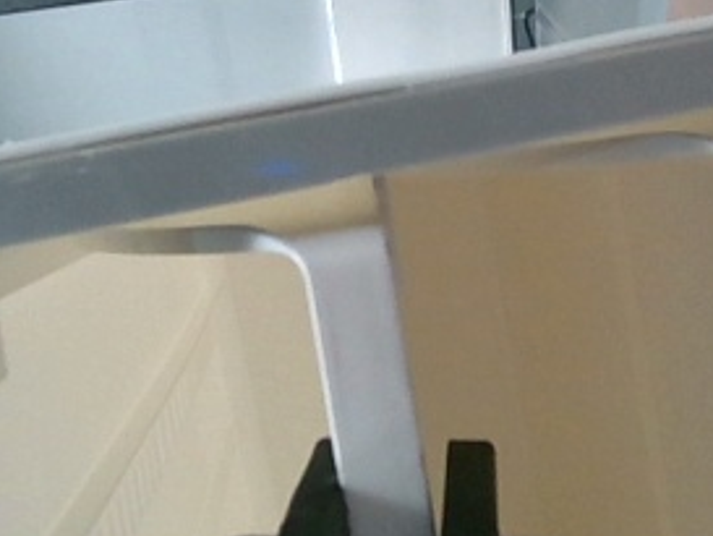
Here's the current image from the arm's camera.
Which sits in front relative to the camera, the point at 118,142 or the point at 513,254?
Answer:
The point at 118,142
